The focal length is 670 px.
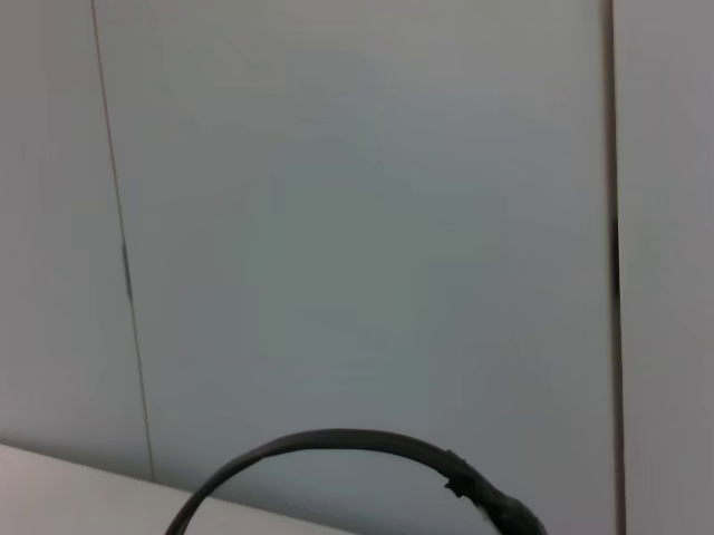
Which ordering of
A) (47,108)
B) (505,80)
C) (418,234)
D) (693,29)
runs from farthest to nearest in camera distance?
(47,108) > (418,234) > (505,80) > (693,29)

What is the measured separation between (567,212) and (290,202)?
187 millimetres

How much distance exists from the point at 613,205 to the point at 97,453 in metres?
0.503

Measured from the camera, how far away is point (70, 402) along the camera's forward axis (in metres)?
0.629

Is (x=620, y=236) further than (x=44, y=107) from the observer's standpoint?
No

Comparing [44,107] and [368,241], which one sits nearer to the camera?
[368,241]

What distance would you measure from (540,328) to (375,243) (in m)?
0.116

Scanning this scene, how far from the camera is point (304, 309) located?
47.5 centimetres

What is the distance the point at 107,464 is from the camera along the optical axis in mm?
620

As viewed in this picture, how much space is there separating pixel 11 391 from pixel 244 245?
1.136 feet

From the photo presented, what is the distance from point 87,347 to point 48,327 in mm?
52

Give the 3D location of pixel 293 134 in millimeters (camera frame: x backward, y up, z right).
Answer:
(-451, 90, -47)

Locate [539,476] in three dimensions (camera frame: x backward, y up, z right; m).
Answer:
(-0.410, -0.125, 0.105)

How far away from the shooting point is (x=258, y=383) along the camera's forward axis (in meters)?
0.512

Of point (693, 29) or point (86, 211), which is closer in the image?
point (693, 29)

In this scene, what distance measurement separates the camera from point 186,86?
1.607ft

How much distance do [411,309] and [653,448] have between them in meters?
0.158

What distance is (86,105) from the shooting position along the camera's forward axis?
54.5 cm

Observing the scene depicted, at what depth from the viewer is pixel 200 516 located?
0.519 metres

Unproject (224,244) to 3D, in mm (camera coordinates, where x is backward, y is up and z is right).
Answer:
(-501, 18, -104)

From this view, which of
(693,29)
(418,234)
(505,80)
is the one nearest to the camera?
(693,29)

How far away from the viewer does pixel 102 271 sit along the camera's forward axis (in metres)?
0.574

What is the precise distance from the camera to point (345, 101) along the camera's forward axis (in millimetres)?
426
